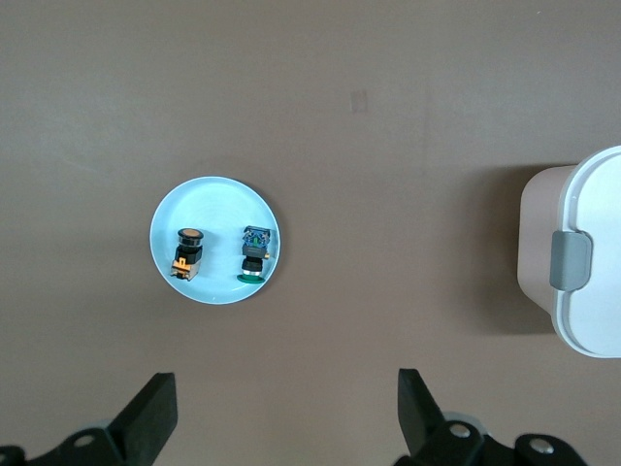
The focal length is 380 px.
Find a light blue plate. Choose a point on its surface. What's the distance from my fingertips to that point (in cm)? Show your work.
Where the fingertips would meet: at (290, 379), depth: about 16.4 cm
Light blue plate: at (218, 206), depth: about 53.9 cm
Forward = object depth - fingertip depth = 53.9 - 16.4 = 37.5 cm
Right of the fingertips: about -12.6 cm
Down from the fingertips: about -10.6 cm
Straight-line distance = sqrt(forward^2 + right^2 + down^2) = sqrt(37.5^2 + (-12.6)^2 + (-10.6)^2) = 41.0 cm
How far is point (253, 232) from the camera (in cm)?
52.0
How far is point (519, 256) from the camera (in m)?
0.536
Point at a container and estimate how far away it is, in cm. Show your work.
Position in the image: (570, 214)
Edge pixels: (569, 166), (569, 345)
Size in the image = 345 - 166 = 179 px
True size: about 20.0 cm
Distance from the camera = focal length * true size / size in the image = 380 * 20.0 / 179 = 42.5 cm
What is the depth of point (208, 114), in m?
0.518
